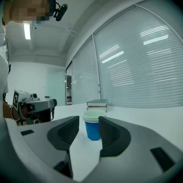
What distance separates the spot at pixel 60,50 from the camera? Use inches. ~82.8 in
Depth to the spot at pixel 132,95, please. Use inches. ~18.5 in
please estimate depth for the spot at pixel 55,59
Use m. ~2.109 m
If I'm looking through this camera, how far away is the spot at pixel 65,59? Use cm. ~239.7 cm
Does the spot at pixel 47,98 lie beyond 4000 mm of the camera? no
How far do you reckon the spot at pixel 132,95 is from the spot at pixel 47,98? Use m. ~2.529 m
